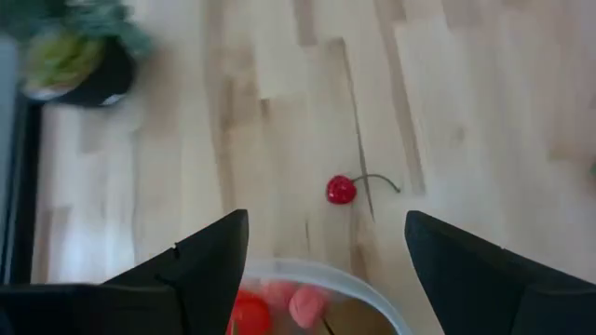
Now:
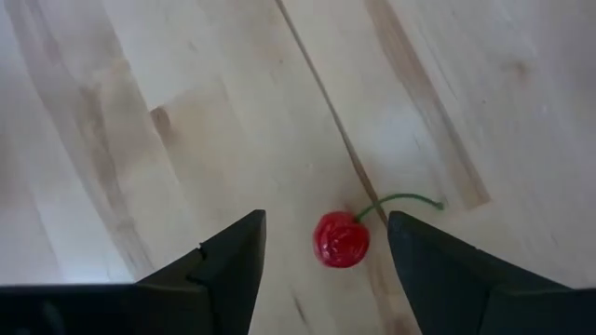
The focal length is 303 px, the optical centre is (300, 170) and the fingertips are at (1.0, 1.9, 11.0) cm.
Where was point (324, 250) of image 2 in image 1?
[330, 193]
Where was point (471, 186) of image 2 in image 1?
[419, 185]
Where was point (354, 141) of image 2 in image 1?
[363, 143]
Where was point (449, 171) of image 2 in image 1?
[409, 173]
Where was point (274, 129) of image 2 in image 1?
[323, 128]
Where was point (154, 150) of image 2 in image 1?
[256, 121]
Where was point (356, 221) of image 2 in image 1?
[351, 182]
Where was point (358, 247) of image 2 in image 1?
[348, 196]
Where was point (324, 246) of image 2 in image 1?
[330, 191]
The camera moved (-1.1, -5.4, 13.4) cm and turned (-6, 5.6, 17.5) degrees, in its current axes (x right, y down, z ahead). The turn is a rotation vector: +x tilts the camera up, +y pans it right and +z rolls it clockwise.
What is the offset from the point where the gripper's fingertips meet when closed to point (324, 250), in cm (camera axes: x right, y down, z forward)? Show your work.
Match in image 1: (330, 193)
Lens distortion: small
Corrected for the turn = (330, 193) rotated by (6, -5.6, -17.5) degrees = (301, 156)
Parallax in y = 156 - 250 = -94 px
Pixels from centre = 156 - 170 = -14 px
Depth = (focal length * move down - pixels from centre * move ahead) / parallax = (303 * (-5.4) - (-14) * 13.4) / (-94) = (-1636.2 - (-187.6)) / (-94) = -1448.6 / (-94) = 15.4 cm
Right of the camera = (x - centre x) * depth / focal length = (324 - 300) * 15.4 / 303 = 1.2 cm
Down from the camera = (y - centre y) * depth / focal length = (250 - 170) * 15.4 / 303 = 4.1 cm
Offset = (right, down, depth) - fingertips = (1.2, 4.1, 15.4) - (1.0, 1.9, 11.0) = (0.2, 2.2, 4.4) cm
Would closing now pinch that exact spot? no
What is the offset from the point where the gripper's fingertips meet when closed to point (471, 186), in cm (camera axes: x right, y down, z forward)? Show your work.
Match in image 1: (419, 185)
Lens distortion: small
Corrected for the turn = (419, 185) rotated by (6, -5.6, -17.5) degrees = (381, 123)
Parallax in x = 381 - 471 = -90 px
Pixels from centre = 381 - 300 = 81 px
Depth = (focal length * move right - pixels from centre * move ahead) / parallax = (303 * (-1.1) - 81 * 13.4) / (-90) = (-333.3 - 1085.4) / (-90) = -1418.7 / (-90) = 15.8 cm
Right of the camera = (x - centre x) * depth / focal length = (471 - 300) * 15.8 / 303 = 8.9 cm
Down from the camera = (y - centre y) * depth / focal length = (186 - 170) * 15.8 / 303 = 0.8 cm
Offset = (right, down, depth) - fingertips = (8.9, 0.8, 15.8) - (1.0, 1.9, 11.0) = (7.9, -1.1, 4.8) cm
Would closing now pinch that exact spot? no
